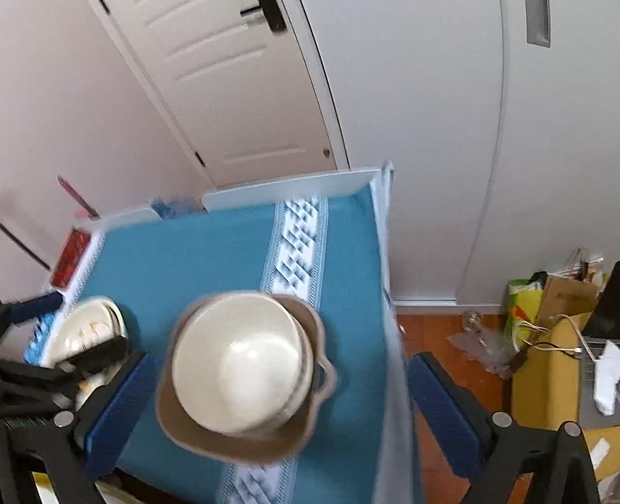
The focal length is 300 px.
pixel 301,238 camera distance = 0.402 meters
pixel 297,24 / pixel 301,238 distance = 0.347 meters
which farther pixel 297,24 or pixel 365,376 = Pixel 297,24
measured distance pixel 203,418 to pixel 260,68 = 1.416 meters
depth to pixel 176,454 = 0.253 meters
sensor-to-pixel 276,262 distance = 0.388 meters
